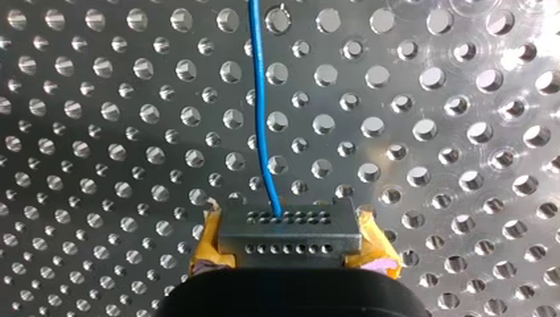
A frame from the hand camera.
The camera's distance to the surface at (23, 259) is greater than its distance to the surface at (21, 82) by 1.8 inches.
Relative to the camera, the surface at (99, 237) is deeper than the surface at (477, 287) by 1.5 inches.
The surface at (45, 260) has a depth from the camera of 9.1 inches.
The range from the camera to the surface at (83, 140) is 7.7 inches.
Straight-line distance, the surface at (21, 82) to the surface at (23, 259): 4.3 inches.
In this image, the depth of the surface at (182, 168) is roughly 7.4 inches.
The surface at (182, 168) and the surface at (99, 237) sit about 2.7 inches from each other.
